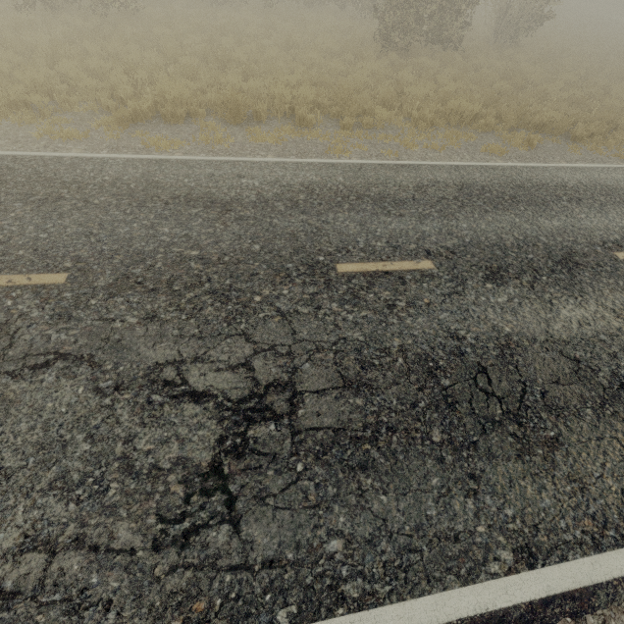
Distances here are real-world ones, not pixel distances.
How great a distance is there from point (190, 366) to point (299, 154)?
5927 mm

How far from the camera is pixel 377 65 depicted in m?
11.7

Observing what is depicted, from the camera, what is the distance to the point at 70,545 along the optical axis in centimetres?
237

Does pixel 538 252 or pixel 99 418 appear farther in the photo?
pixel 538 252

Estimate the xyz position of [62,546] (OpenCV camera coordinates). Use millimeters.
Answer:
(-1871, 1760, 2357)

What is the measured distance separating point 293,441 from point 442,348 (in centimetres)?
209

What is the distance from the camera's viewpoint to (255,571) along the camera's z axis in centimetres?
239

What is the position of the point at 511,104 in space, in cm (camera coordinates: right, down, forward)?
(682, -709, 1071)

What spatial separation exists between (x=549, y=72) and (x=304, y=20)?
12.7 meters

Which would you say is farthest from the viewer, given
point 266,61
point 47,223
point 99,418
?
point 266,61

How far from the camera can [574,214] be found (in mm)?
6228

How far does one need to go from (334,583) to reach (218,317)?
2755 mm

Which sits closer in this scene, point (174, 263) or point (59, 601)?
point (59, 601)

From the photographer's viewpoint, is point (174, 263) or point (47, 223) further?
point (47, 223)

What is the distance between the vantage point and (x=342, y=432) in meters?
3.08

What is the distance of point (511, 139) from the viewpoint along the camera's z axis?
9.23 meters

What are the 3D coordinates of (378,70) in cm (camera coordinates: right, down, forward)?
(253, -926, 1202)

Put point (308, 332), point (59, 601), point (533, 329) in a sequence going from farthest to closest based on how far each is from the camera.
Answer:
point (533, 329), point (308, 332), point (59, 601)

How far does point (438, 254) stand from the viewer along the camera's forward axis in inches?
195

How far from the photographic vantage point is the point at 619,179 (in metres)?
7.71

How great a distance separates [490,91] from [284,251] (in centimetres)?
1206

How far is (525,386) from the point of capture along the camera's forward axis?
360 cm

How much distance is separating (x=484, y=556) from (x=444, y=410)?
1.22 meters
